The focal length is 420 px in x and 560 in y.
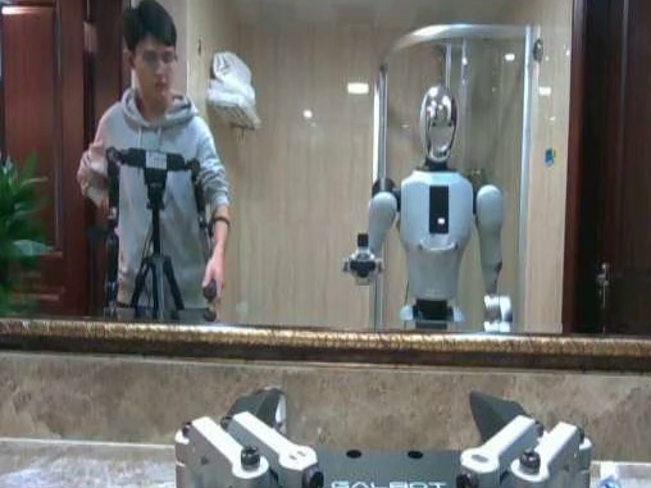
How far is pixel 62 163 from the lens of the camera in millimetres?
1052

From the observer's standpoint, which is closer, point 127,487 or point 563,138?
point 127,487

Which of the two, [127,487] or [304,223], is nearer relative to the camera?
[127,487]

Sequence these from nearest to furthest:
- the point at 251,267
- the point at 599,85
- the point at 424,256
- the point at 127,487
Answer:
the point at 127,487 < the point at 424,256 < the point at 599,85 < the point at 251,267

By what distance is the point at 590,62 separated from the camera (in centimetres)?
102.0

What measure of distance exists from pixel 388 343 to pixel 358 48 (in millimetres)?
1247

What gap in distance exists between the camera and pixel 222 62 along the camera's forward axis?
1284 mm

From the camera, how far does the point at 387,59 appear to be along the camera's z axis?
4.709 feet

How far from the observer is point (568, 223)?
3.398 feet

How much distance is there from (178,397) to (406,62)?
1.224 metres

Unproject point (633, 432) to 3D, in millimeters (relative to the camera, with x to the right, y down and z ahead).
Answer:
(371, 170, 459)

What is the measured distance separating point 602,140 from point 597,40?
0.195 metres

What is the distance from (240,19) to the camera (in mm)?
1492

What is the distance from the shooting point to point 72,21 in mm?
1086

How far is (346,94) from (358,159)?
18.6 cm

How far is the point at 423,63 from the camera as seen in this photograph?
4.608 feet

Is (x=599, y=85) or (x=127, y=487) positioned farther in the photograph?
(x=599, y=85)

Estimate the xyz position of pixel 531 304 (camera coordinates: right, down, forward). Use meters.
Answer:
(0.632, 0.139, 1.212)

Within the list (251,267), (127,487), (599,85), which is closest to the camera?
(127,487)

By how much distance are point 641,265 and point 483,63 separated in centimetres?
71.6

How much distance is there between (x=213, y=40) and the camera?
1288mm

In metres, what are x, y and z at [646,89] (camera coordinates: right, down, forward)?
(0.713, -0.259, 0.867)

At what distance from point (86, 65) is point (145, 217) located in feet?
1.622
